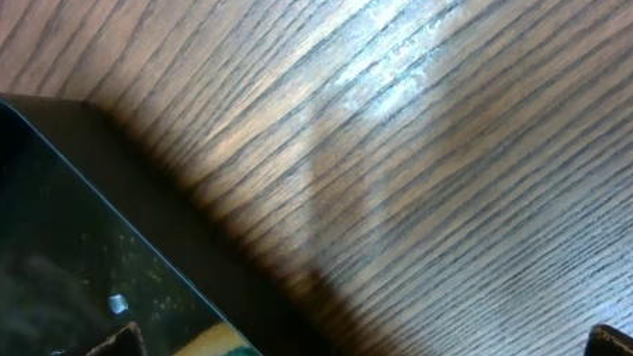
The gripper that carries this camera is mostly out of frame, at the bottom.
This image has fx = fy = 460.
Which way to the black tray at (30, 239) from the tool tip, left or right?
left
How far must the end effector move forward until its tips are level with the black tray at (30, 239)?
0.101m
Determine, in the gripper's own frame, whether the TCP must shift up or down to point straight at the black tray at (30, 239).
down
